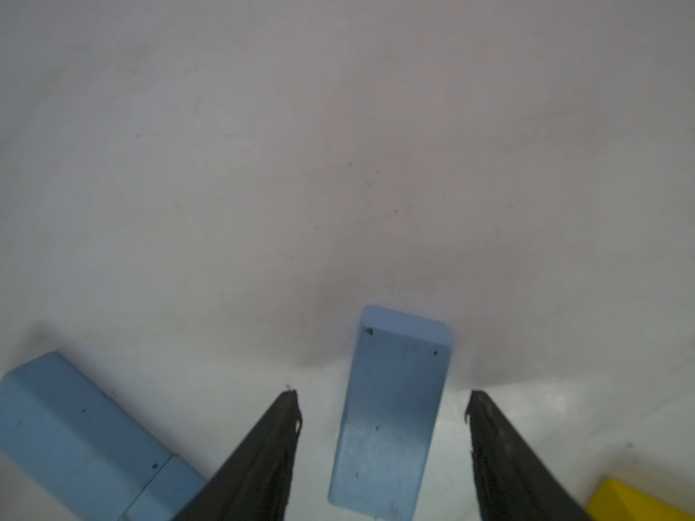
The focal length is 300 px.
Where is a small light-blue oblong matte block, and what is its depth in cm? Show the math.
Location: (394, 402)
Edge pixels: (344, 405), (434, 426)
Size in the image = sqrt((434 - 344)**2 + (426 - 405)**2) = 92 px
True size ~ 2.8 cm
Distance from the camera = focal length * true size / size in the image = 300 * 2.8 / 92 = 9.1 cm
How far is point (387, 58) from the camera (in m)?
0.093
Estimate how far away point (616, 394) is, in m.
0.101
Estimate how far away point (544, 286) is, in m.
0.098
